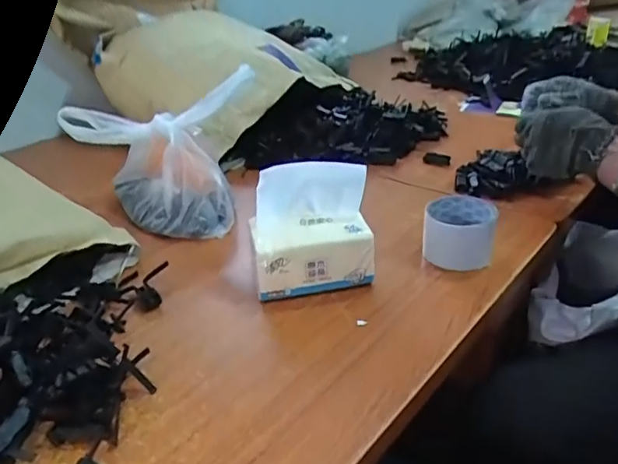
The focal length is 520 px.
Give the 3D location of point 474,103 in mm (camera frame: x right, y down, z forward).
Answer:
(384, -297, 1209)

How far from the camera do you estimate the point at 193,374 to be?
19.45 inches

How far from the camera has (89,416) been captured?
450 mm

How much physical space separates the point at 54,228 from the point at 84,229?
0.131 feet

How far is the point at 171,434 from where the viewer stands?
17.03 inches

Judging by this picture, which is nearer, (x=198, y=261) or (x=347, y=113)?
(x=198, y=261)

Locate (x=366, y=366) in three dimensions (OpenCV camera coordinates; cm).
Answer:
(5.5, 12.8, 49.8)

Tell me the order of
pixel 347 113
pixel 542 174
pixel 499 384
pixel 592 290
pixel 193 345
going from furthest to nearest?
pixel 347 113 → pixel 592 290 → pixel 542 174 → pixel 499 384 → pixel 193 345

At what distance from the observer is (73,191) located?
89.2cm

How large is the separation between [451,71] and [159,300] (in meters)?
1.207

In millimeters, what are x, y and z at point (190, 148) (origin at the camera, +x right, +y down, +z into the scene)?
(-163, -115, 715)

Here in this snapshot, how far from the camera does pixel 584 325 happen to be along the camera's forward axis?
0.717 meters

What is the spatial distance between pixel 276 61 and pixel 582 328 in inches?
26.87

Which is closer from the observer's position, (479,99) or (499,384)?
(499,384)

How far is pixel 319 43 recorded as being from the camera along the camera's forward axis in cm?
133.0

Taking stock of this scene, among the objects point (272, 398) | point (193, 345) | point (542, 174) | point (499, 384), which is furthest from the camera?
point (542, 174)

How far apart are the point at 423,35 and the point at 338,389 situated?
1.617 meters

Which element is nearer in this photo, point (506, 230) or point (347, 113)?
point (506, 230)

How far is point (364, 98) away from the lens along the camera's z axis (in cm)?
111.0

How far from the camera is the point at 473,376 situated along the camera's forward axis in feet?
2.062

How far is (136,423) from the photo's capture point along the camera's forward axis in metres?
0.441

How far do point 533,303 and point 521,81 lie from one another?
26.06 inches

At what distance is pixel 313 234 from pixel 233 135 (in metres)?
0.394
